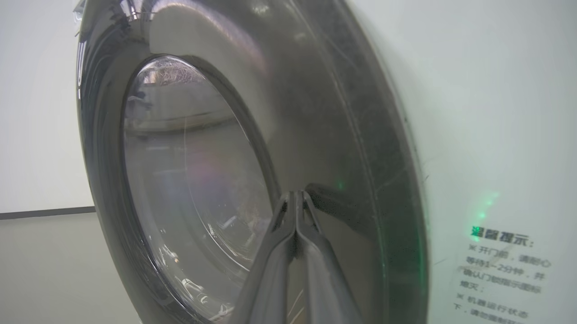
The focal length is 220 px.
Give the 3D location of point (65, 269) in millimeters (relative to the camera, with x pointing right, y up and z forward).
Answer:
(-857, -418, 809)

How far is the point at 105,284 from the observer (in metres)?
0.732

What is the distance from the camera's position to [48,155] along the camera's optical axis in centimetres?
117.7

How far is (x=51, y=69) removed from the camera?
3.550 feet

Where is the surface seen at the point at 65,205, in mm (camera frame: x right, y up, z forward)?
(-1319, -264, 1261)

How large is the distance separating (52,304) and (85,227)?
586 millimetres

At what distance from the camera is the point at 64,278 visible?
29.99 inches

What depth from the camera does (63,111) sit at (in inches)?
45.05

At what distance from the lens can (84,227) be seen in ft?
3.693

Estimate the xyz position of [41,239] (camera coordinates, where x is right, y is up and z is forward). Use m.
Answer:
(-1.218, -0.384, 1.027)

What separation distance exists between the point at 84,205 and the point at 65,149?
34.7cm

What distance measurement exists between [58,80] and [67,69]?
76 millimetres

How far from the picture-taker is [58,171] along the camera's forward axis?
1.208 m

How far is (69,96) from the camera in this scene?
1131mm

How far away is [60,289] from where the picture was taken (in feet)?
2.335

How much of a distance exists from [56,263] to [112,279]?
1.122 ft
